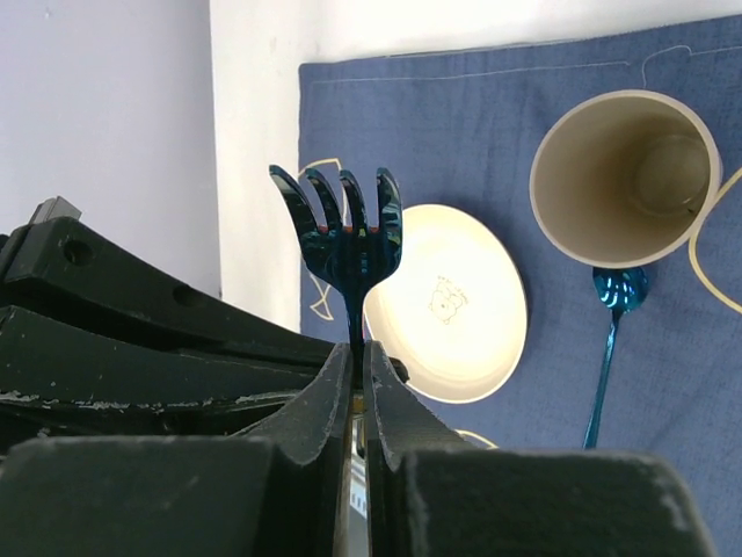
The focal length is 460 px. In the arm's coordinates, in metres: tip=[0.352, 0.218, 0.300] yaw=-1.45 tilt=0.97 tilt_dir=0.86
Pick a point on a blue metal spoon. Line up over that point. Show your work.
Blue metal spoon: at (622, 289)
Spot straight below the gripper: (618, 254)
Error right in the picture ~ 0.009 m
Error up in the picture ~ -0.024 m
Picture right, in the arm's axes = (cos(yaw), sin(yaw)) = (cos(-1.45), sin(-1.45)) = (0.121, -0.993)
Picture up, in the arm's axes = (-sin(yaw), cos(yaw)) = (0.993, 0.121)
Move = error right * picture right + error up * picture up = 0.009 * (0.121, -0.993) + (-0.024) * (0.993, 0.121) = (-0.023, -0.012) m
New position = tip + move = (0.352, 0.218) + (-0.023, -0.012) = (0.329, 0.206) m
Distance to move = sqrt((-0.023)**2 + (-0.012)**2) = 0.026 m
Lined up before the move (within 0.02 m)? 0.026 >= 0.02, so no
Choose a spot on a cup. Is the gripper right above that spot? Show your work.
Cup: at (627, 167)
Spot straight below the gripper: (618, 254)
Error right in the picture ~ 0.002 m
Error up in the picture ~ 0.064 m
Picture right, in the arm's axes = (cos(yaw), sin(yaw)) = (cos(-1.45), sin(-1.45)) = (0.121, -0.993)
Picture up, in the arm's axes = (-sin(yaw), cos(yaw)) = (0.993, 0.121)
Move = error right * picture right + error up * picture up = 0.002 * (0.121, -0.993) + 0.064 * (0.993, 0.121) = (0.064, 0.006) m
New position = tip + move = (0.352, 0.218) + (0.064, 0.006) = (0.416, 0.224) m
Distance to move = sqrt(0.064**2 + 0.006**2) = 0.064 m
Lined up (within 0.02 m)? 0.064 >= 0.02, so no
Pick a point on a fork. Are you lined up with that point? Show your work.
Fork: at (356, 255)
Spot straight below the gripper: (618, 254)
Error right in the picture ~ 0.015 m, after correcting for the viewing angle (in raw pixels, the point is left of the landing spot)
Error up in the picture ~ 0.032 m
Picture right, in the arm's axes = (cos(yaw), sin(yaw)) = (cos(-1.45), sin(-1.45)) = (0.121, -0.993)
Picture up, in the arm's axes = (-sin(yaw), cos(yaw)) = (0.993, 0.121)
Move = error right * picture right + error up * picture up = 0.015 * (0.121, -0.993) + 0.032 * (0.993, 0.121) = (0.034, -0.011) m
New position = tip + move = (0.352, 0.218) + (0.034, -0.011) = (0.386, 0.207) m
Distance to move = sqrt(0.034**2 + (-0.011)**2) = 0.036 m
Lined up (within 0.02 m)? 0.036 >= 0.02, so no
